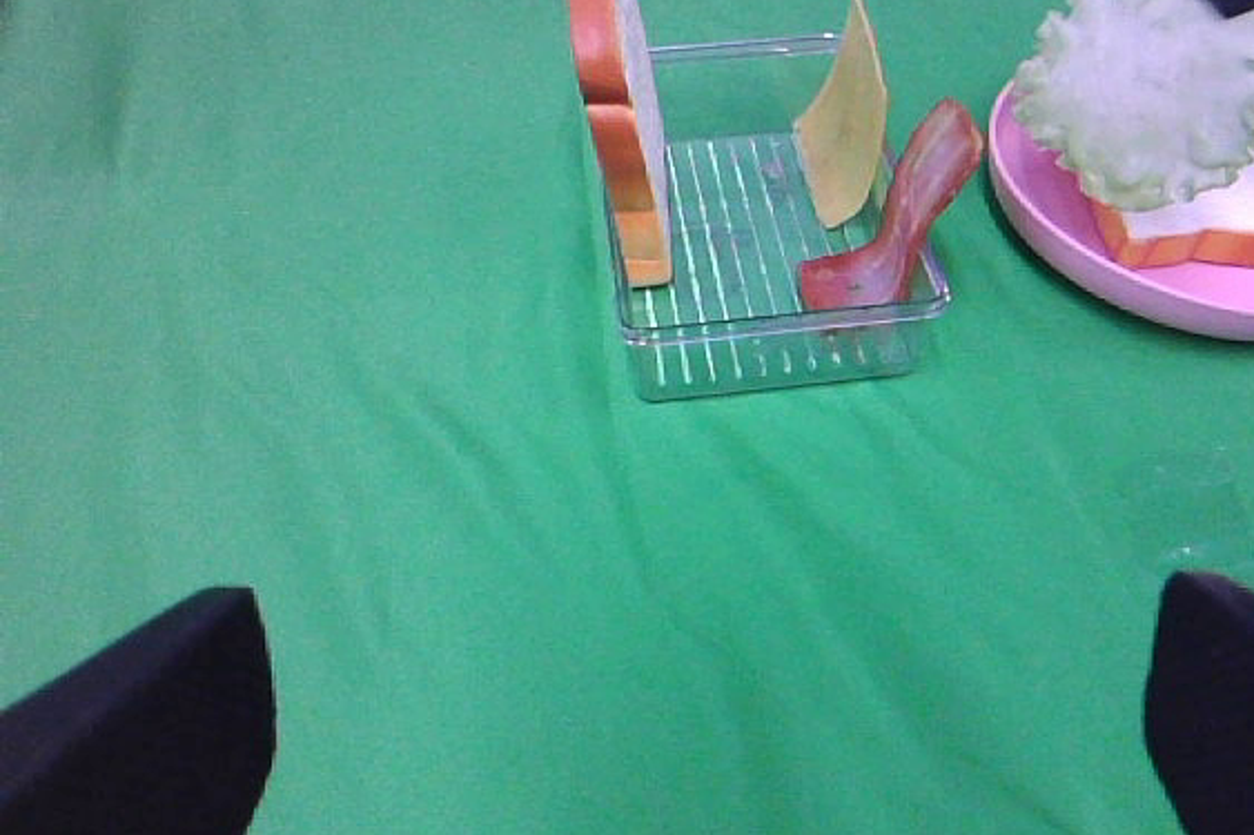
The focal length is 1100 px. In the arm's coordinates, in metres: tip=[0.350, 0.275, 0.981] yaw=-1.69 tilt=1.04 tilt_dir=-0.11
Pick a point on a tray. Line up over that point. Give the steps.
Tray: pixel (729, 328)
Where the gripper would land: below the picture
Gap right in the picture ≈ 0.012 m
Gap up in the picture ≈ 0.236 m
Picture right, in the arm's axes = (cos(yaw), sin(yaw)) = (cos(-1.69), sin(-1.69)) = (-0.119, -0.993)
Picture up, in the arm's axes = (-sin(yaw), cos(yaw)) = (0.993, -0.119)
Move = gap right × picture right + gap up × picture up = 0.012 × (-0.119, -0.993) + 0.236 × (0.993, -0.119) = (0.233, -0.040) m
New position = tip + move = (0.350, 0.275) + (0.233, -0.040) = (0.583, 0.235) m
Distance to move = √(0.233² + (-0.040)²) = 0.236 m
Already lined up (within 0.02 m)? 0.236 ≥ 0.02, so no
